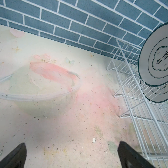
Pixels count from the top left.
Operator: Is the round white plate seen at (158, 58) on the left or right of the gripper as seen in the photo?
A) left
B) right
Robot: B) right
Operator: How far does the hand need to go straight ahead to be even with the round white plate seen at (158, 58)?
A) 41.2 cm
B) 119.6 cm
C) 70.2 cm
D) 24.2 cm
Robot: D) 24.2 cm
